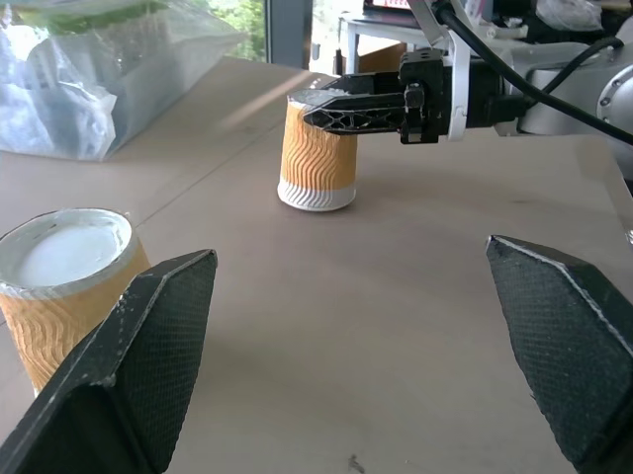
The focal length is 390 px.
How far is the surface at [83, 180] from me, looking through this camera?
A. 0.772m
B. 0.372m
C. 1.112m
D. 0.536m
B
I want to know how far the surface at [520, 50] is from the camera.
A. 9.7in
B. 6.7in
A
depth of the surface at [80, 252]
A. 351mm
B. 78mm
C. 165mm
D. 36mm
C
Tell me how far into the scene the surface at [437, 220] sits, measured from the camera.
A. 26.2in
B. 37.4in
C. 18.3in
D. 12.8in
D
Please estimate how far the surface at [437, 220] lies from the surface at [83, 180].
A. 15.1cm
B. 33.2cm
B
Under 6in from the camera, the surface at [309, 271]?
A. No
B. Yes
A
